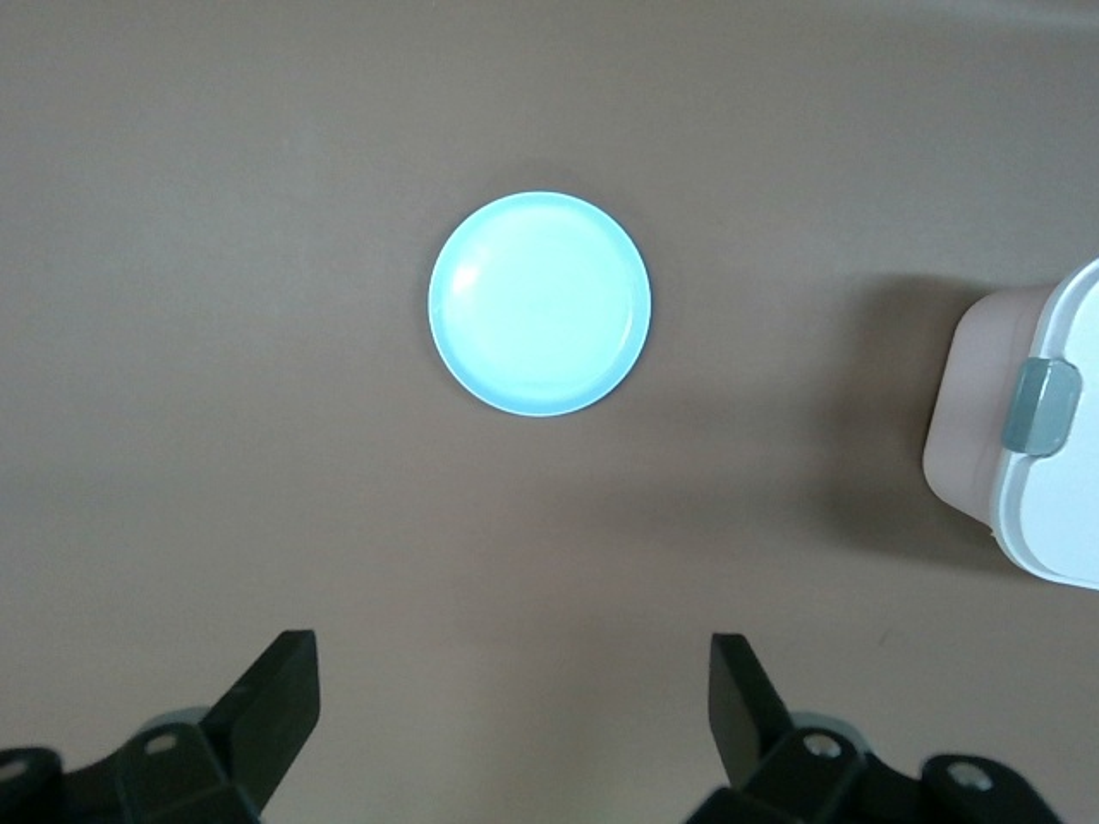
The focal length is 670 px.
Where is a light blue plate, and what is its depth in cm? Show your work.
Position in the image: (540, 304)
Endpoints: (540, 193), (540, 416)
Apparent span = 416 − 193 = 223 px
Real span ≈ 18.5 cm
Distance = focal length × real span ÷ apparent span = 670 × 18.5 ÷ 223 = 55.6 cm
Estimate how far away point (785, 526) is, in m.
0.615
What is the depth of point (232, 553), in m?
0.596
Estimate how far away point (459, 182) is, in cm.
55.6
